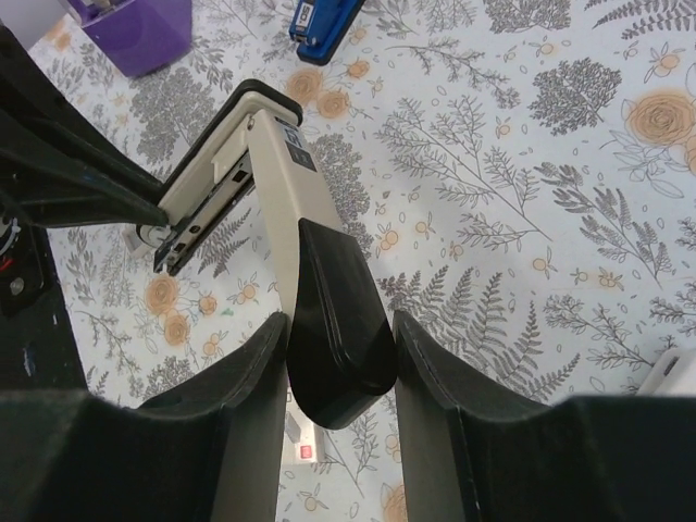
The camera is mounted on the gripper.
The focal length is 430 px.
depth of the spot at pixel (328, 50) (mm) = 392
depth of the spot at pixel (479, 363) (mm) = 290
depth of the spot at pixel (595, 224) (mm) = 284
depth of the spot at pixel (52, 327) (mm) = 448
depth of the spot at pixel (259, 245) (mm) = 377
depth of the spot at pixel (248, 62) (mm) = 435
